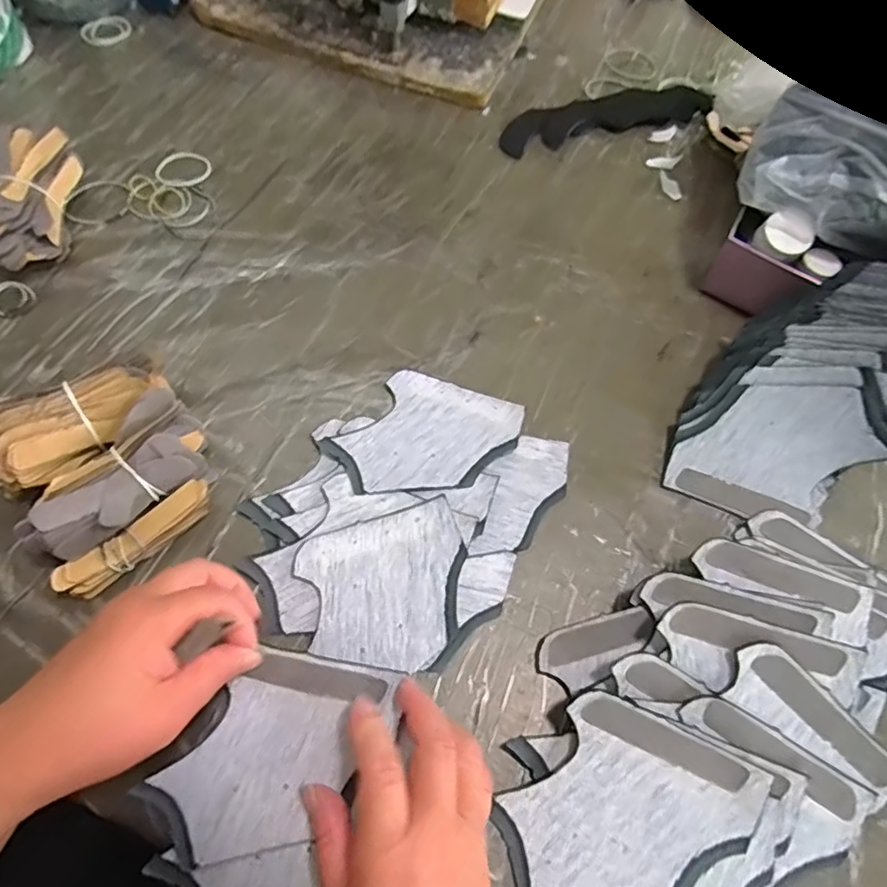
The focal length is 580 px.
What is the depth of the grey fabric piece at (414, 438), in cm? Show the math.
Edges: (329, 438), (516, 438)
Real span ≈ 13.5 cm
Span in pixels = 516 − 329 = 187 px
Depth = focal length × real span / span in pixels = 580 × 13.5 / 187 = 41.9 cm
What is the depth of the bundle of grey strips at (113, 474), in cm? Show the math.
Edges: (35, 552), (183, 407)
Real span ≈ 13.2 cm
Span in pixels = √((183 − 35)² + (552 − 407)²) = 207 px
Depth = focal length × real span / span in pixels = 580 × 13.2 / 207 = 37.0 cm
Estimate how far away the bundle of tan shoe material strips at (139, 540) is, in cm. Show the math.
Edges: (53, 590), (209, 488)
Real span ≈ 11.8 cm
Span in pixels = √((209 − 53)² + (590 − 488)²) = 186 px
Depth = focal length × real span / span in pixels = 580 × 11.8 / 186 = 36.8 cm
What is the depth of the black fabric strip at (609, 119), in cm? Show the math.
Edges: (498, 140), (710, 95)
Real span ≈ 22.1 cm
Span in pixels = √((710 − 498)² + (140 − 95)²) = 217 px
Depth = focal length × real span / span in pixels = 580 × 22.1 / 217 = 59.1 cm
